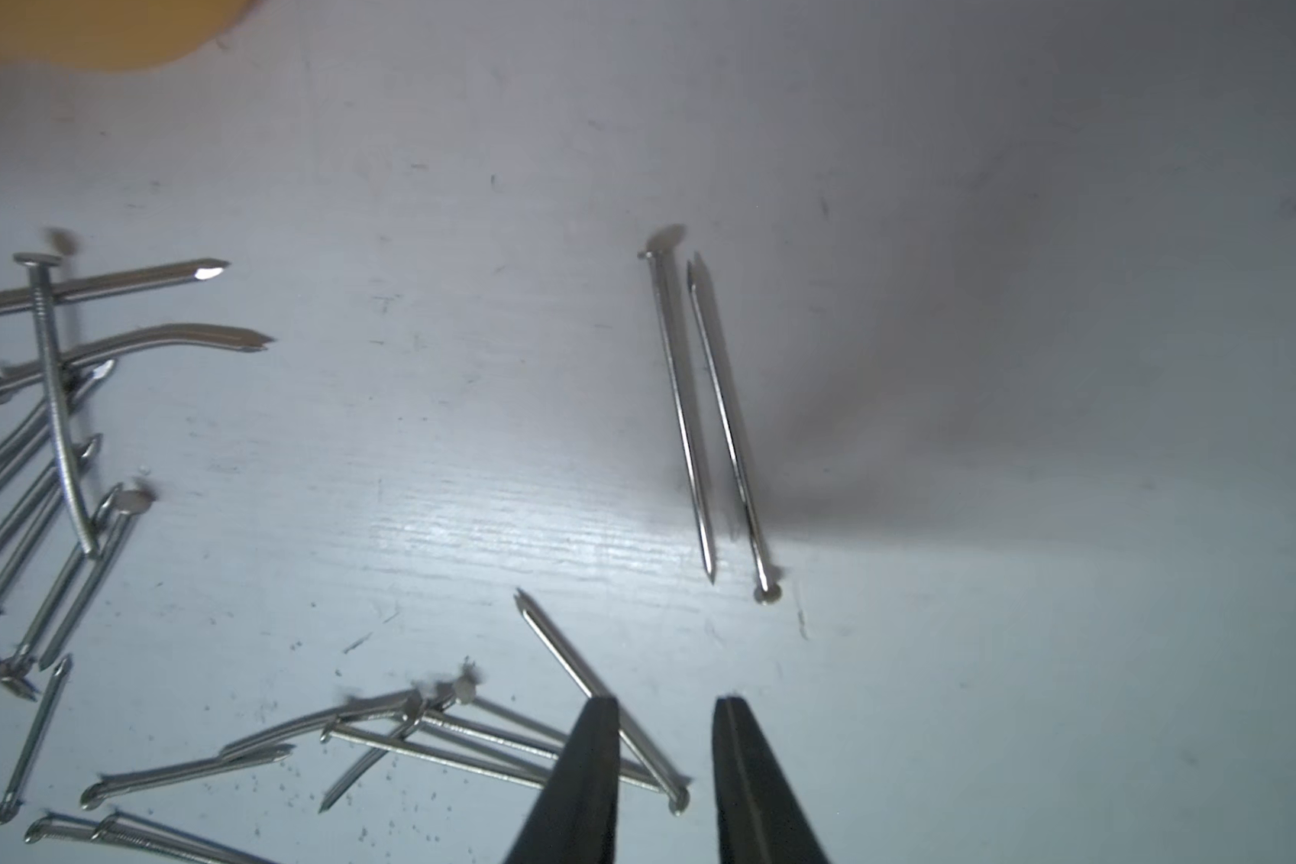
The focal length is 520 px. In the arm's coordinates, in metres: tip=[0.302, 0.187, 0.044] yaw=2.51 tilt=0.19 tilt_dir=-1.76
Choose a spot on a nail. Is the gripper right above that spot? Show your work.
Nail: at (53, 697)
Where the gripper would land: (678, 595)
Error right in the image ≈ -0.191 m
Error up in the image ≈ -0.043 m
Image right, in the arm's axes = (cos(yaw), sin(yaw)) = (cos(2.51), sin(2.51)) = (-0.807, 0.590)
Image up, in the arm's axes = (-sin(yaw), cos(yaw)) = (-0.590, -0.807)
Move = error right · image right + error up · image up = -0.191 · (-0.807, 0.590) + (-0.043) · (-0.590, -0.807) = (0.180, -0.078) m
Target = tip + move = (0.302, 0.187) + (0.180, -0.078) = (0.482, 0.109) m
Distance to move = √(0.180² + (-0.078)²) = 0.196 m
Lined up (within 0.02 m)? 0.196 ≥ 0.02, so no
